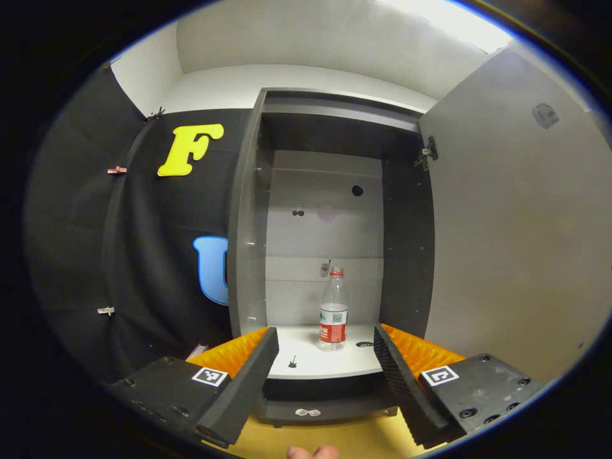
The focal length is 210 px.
How far is the open cabinet near x=247, y=217 to the white shelf near x=326, y=362? Report lengths in mm.

372

Is the spot at x=303, y=207 or the white shelf near x=326, y=362 the nearer one?

white shelf near x=326, y=362

What's the camera's distance to the open cabinet near x=247, y=217? Report lengths in mm.

351

Distance from the spot at x=318, y=139 to the spot at x=303, y=207? Report lengths in mm.

229

How far back from the lens is the spot at x=259, y=159? Report lengths in mm.

402

Distance of the spot at x=475, y=250 from camera < 100 millimetres? (yes/no)

no

How far does the spot at x=298, y=295 lie from the point of view of this shot? Report lengths in mm.

564

What distance separates the spot at x=318, y=139 from the camera? Report lengths in mm.

511

